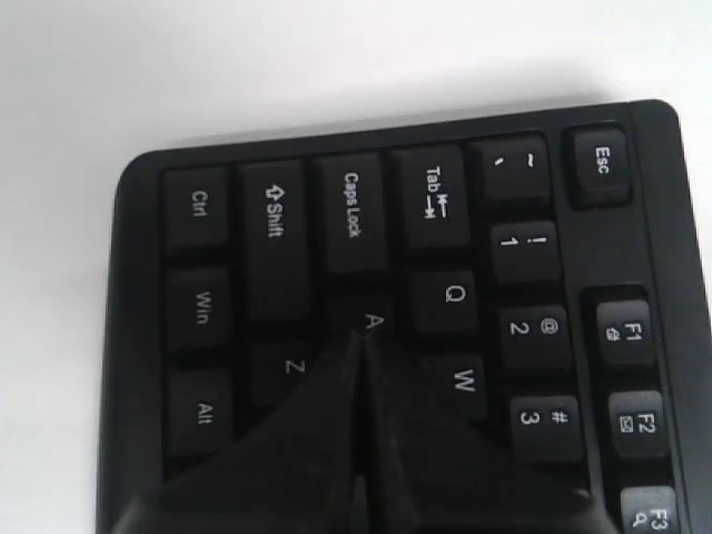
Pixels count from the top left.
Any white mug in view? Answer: No
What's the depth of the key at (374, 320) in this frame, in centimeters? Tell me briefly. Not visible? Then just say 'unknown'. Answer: The estimated depth of the key at (374, 320) from the camera is 12.6 cm.
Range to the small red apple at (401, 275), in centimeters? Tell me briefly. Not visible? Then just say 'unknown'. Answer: unknown
